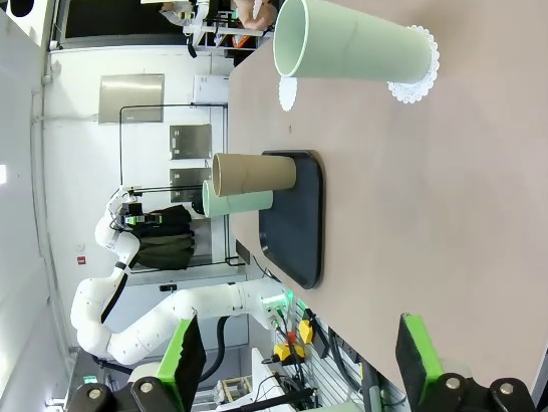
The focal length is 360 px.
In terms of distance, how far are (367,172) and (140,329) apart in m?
0.892

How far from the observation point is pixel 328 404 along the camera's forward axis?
95.0cm

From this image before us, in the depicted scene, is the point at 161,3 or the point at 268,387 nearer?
the point at 268,387

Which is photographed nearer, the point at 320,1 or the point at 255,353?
the point at 320,1

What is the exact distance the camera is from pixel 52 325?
3.799m

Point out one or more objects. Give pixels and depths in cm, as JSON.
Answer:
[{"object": "mint cup", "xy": [353, 50], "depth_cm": 31.9}]

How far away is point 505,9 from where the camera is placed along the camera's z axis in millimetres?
253

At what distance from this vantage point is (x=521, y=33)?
9.54 inches

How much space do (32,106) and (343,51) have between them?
172.28 inches

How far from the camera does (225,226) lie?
4.733m

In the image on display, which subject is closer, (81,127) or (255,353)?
(255,353)

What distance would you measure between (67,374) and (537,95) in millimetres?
5375

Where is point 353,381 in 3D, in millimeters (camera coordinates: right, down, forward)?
(196, 432, 814)

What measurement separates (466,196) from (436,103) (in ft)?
0.358

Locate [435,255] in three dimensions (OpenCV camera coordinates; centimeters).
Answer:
(17.9, 5.4, 37.5)

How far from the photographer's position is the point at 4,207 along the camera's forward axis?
2.772 m

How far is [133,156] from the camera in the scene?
4244mm

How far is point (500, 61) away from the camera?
271 millimetres
